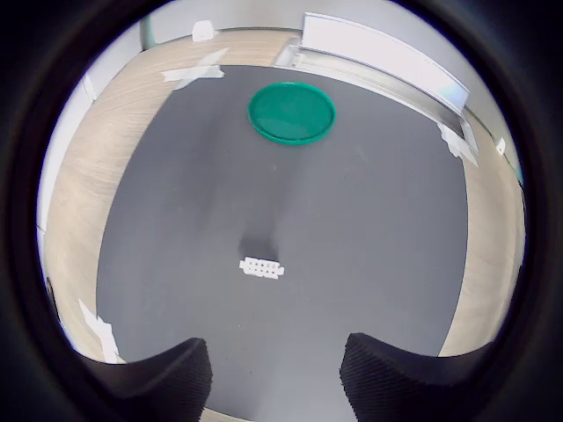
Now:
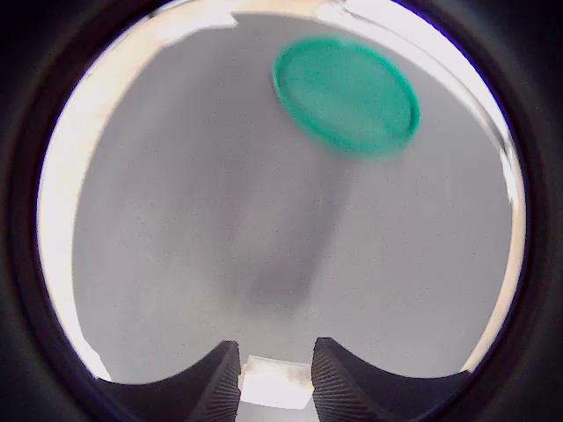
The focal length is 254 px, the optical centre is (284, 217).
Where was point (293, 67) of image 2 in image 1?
[259, 104]
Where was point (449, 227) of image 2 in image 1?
[367, 176]
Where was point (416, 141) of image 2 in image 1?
[335, 132]
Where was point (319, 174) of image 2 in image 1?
[276, 157]
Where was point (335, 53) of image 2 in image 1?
[283, 90]
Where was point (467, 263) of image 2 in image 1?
[396, 200]
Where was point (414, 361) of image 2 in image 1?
[374, 276]
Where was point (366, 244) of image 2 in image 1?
[306, 188]
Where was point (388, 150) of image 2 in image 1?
[314, 140]
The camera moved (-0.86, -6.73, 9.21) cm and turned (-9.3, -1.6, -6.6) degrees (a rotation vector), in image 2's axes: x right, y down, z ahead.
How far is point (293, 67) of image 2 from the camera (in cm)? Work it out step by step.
Match in image 1: (259, 104)
Lens distortion: too large to triangulate
Depth ≈ 11.3 cm
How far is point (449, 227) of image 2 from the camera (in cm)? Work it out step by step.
Match in image 1: (367, 176)
Lens distortion: too large to triangulate
Depth ≈ 11.0 cm
